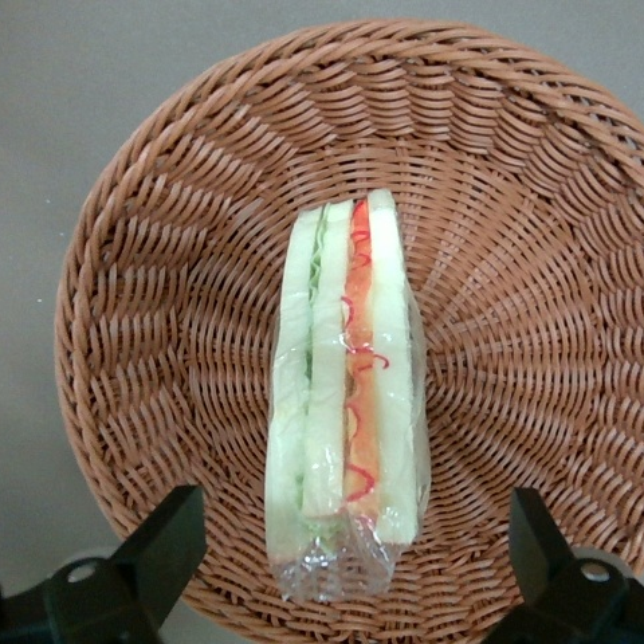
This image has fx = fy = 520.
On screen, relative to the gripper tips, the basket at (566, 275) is higher.
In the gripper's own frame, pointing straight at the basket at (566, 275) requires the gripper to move up.
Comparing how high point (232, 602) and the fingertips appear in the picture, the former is lower.
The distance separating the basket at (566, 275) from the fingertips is 0.152 m.
